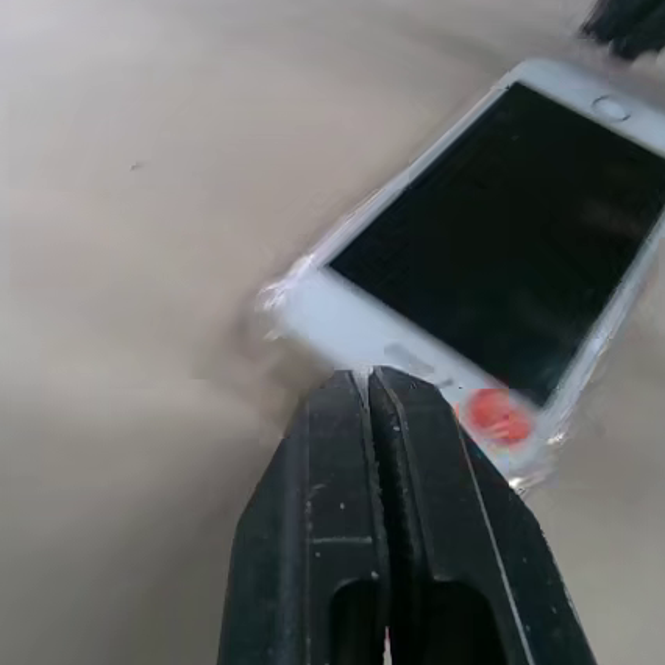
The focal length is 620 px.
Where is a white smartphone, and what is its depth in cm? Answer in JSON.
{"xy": [487, 273], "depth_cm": 12.9}
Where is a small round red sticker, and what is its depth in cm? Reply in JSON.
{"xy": [494, 414], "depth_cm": 11.1}
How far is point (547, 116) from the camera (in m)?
0.166
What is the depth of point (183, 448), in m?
0.099
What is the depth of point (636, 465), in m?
0.111
